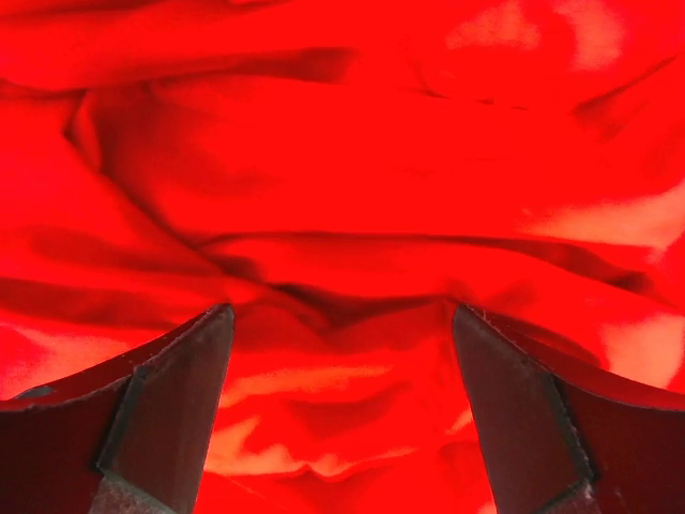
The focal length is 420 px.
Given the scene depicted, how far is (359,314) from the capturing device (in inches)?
6.09

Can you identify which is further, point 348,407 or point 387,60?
point 348,407

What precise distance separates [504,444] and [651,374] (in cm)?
7.1

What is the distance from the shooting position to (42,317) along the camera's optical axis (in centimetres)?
14.0

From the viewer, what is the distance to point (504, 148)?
5.43 inches

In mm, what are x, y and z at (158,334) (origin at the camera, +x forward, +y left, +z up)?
(145, 65, -25)

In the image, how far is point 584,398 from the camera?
7.2 cm

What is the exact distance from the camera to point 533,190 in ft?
0.46

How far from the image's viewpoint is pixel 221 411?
0.509 ft

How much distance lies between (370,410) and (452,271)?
2.41 inches

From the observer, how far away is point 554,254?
0.490 ft

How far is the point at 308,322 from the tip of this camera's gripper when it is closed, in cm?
1.4

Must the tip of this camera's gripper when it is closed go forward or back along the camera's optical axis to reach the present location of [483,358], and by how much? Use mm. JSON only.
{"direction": "back", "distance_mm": 26}

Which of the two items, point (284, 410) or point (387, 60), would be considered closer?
point (387, 60)

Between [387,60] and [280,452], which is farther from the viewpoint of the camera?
[280,452]

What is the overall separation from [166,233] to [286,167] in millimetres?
48

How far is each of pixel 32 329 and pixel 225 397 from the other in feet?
0.22

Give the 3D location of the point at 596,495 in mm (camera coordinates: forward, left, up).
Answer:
(69, -42, -39)

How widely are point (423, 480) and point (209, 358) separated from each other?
103 millimetres

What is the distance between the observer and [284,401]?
0.517ft

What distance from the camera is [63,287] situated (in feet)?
0.46

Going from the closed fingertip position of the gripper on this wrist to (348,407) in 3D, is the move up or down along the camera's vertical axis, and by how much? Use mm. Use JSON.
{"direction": "down", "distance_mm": 36}

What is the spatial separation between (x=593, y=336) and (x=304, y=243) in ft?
0.34

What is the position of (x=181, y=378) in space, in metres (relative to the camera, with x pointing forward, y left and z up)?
(0.106, 0.042, -0.030)

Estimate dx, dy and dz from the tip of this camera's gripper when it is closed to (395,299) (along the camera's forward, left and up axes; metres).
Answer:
(0.004, -0.019, 0.006)
